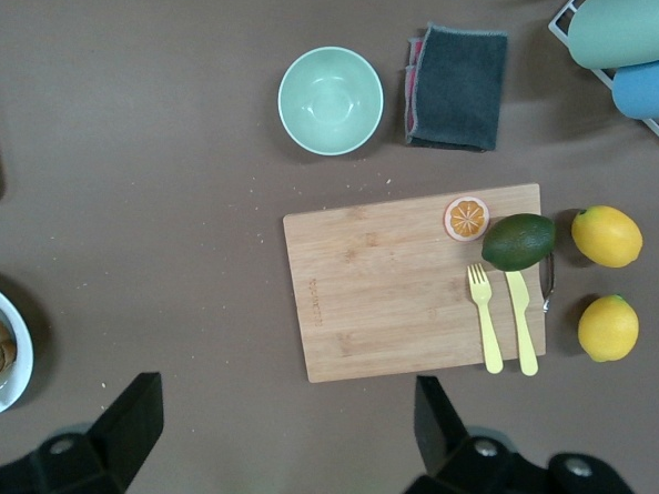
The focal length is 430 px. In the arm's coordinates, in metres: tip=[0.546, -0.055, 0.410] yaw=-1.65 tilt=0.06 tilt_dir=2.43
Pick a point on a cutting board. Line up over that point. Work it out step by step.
Cutting board: pixel (414, 284)
Where the gripper would land: (320, 224)
Error right in the image ≈ 0.123 m
Error up in the image ≈ -0.082 m
Image right, in the arm's axes = (cos(yaw), sin(yaw)) = (cos(-1.65), sin(-1.65)) = (-0.079, -0.997)
Image up, in the arm's axes = (-sin(yaw), cos(yaw)) = (0.997, -0.079)
Move = error right × image right + error up × image up = 0.123 × (-0.079, -0.997) + (-0.082) × (0.997, -0.079) = (-0.091, -0.116) m
Goal = tip + move = (0.546, -0.055) + (-0.091, -0.116) = (0.455, -0.171) m
Length of the move = √((-0.091)² + (-0.116)²) = 0.147 m
Lined up before the move (within 0.02 m)? 0.147 ≥ 0.02, so no
